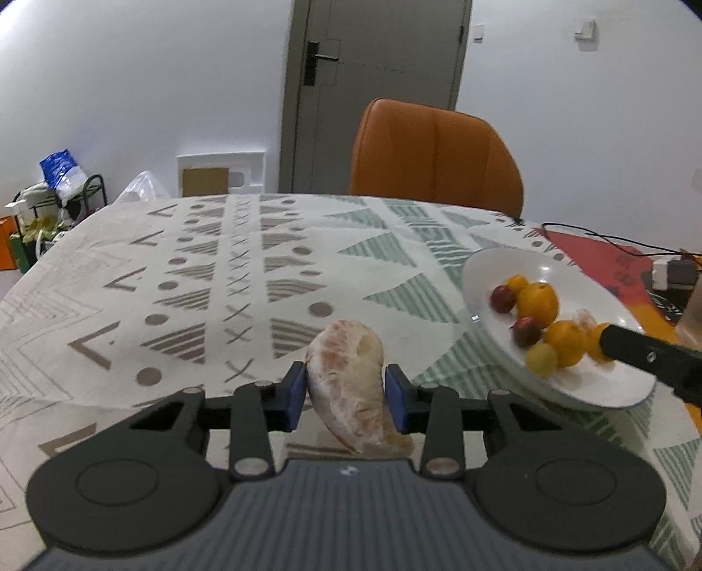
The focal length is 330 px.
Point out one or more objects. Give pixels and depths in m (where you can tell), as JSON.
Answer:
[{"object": "rack", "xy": [57, 193]}, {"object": "peeled pomelo segment", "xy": [351, 387], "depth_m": 0.132}, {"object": "plate", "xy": [482, 272], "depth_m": 0.280}, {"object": "orange chair", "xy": [434, 153], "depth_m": 0.723}]

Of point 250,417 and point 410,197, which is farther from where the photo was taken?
point 410,197

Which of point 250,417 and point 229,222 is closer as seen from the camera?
point 250,417

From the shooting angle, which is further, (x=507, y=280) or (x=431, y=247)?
(x=431, y=247)

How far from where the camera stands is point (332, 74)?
130.5 centimetres

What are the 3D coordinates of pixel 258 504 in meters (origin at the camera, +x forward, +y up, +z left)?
(0.048, -0.037, 0.016)

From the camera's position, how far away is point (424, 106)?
71.3cm

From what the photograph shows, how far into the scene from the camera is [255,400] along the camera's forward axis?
0.089m

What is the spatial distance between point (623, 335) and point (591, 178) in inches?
38.14

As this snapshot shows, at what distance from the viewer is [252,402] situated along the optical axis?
0.287 ft

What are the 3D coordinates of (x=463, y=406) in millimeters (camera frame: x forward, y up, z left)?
(94, -35, -36)

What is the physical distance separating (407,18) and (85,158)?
71.83 inches

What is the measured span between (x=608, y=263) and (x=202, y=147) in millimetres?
1657

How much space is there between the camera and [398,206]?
466 mm

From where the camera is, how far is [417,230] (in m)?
0.388

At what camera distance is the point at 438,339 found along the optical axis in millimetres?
241

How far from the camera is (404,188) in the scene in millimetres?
698

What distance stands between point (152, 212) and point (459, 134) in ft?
2.304
